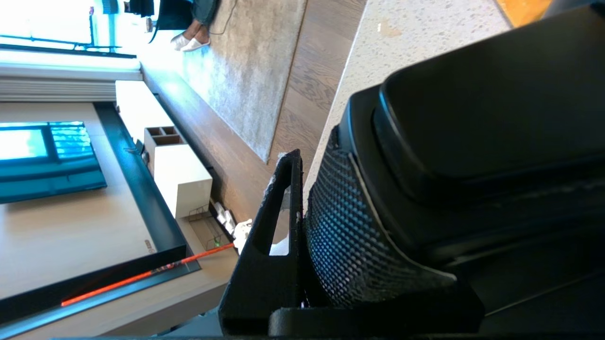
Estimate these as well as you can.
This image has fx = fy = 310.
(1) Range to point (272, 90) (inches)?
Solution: It's roughly 77.3 in from the lens.
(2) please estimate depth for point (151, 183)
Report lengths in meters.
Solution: Depth: 3.035 m.
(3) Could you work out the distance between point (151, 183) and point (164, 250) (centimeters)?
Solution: Estimated: 92.9 cm.
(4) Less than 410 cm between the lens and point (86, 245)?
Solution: Yes.
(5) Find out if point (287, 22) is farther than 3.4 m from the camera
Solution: No.
